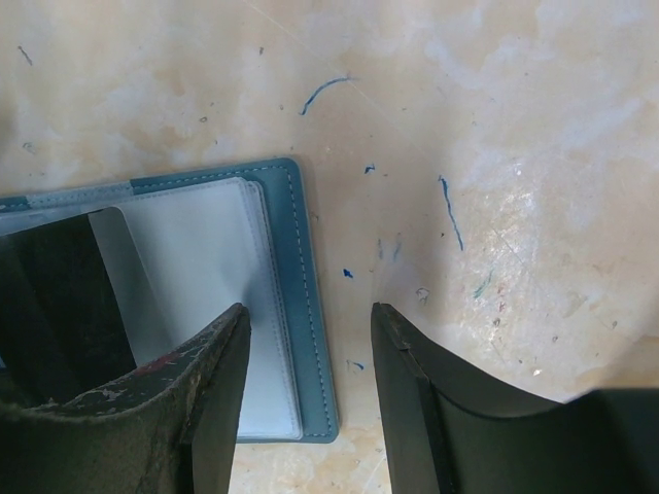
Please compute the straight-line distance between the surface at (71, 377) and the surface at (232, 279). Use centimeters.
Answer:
approximately 6.4 cm
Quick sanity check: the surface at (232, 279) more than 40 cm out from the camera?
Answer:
no
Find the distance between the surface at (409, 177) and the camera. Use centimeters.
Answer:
approximately 14.0 cm
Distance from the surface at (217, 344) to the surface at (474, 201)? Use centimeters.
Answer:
approximately 8.7 cm
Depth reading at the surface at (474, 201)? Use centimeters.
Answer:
approximately 13.9 cm
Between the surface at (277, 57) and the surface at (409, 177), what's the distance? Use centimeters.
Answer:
approximately 5.5 cm
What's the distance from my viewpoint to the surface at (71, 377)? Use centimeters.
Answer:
approximately 15.0 cm
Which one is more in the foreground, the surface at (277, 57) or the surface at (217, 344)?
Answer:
the surface at (217, 344)
